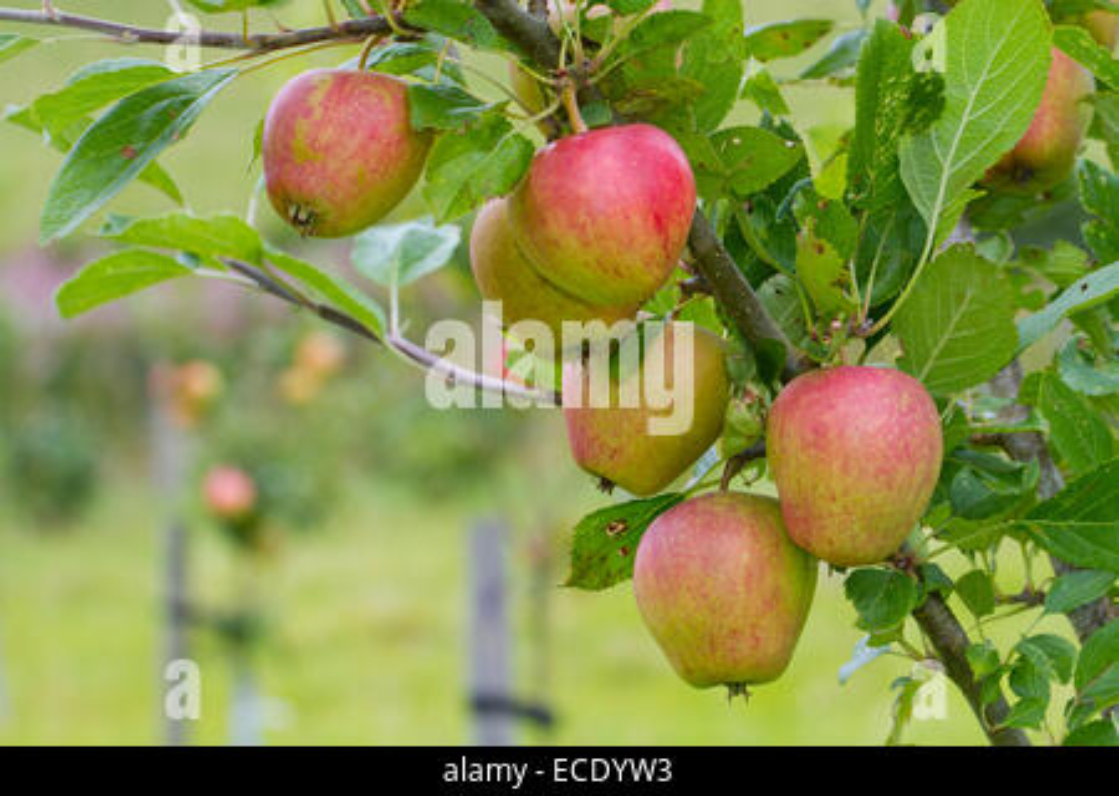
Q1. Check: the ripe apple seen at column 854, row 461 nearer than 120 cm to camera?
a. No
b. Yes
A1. b. Yes

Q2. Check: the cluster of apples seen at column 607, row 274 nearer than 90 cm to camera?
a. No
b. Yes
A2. b. Yes

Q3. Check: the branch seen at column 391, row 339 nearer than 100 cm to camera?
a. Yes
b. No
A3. a. Yes

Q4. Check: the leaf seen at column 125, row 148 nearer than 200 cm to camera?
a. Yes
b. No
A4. a. Yes

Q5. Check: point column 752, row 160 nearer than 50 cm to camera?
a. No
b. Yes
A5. a. No

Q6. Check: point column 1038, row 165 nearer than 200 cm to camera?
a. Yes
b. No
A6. a. Yes

